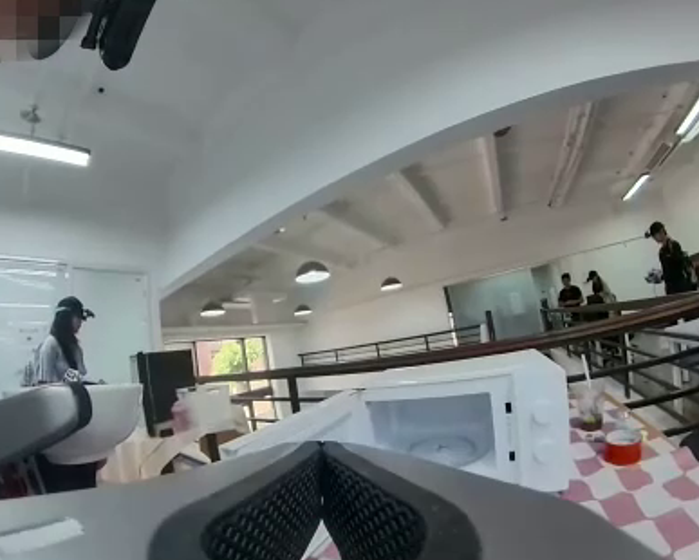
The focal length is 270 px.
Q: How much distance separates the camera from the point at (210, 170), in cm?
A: Around 288.6 cm.
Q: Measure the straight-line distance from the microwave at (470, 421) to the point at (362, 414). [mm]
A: Around 357 mm.
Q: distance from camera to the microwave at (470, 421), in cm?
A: Around 74.2 cm.
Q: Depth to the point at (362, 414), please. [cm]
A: Around 66.0 cm.
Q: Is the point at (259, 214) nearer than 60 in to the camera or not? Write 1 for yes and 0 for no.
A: 0
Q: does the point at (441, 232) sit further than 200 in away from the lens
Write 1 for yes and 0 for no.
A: 1
